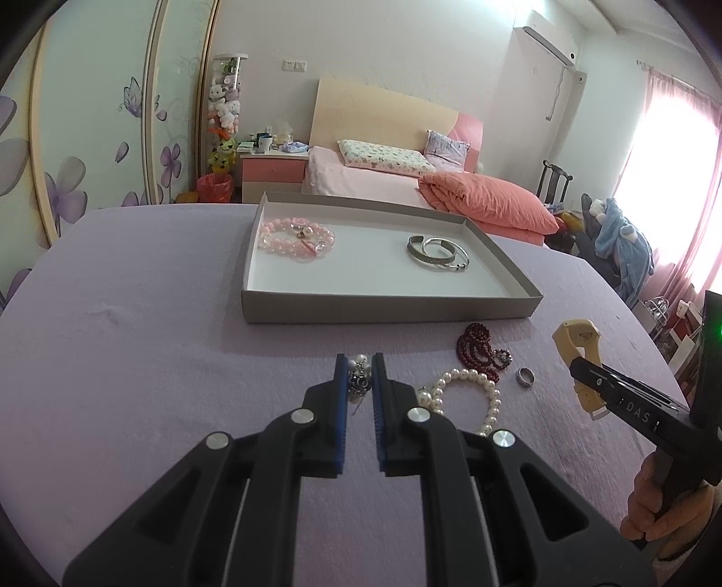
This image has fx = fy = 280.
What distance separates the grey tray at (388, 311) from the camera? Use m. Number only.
0.233
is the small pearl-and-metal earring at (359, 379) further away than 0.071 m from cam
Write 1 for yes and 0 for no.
1
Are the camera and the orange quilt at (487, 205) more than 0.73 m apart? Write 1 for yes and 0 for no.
1
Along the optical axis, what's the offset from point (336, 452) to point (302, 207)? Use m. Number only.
0.297
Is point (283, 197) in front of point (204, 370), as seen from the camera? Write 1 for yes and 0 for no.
0
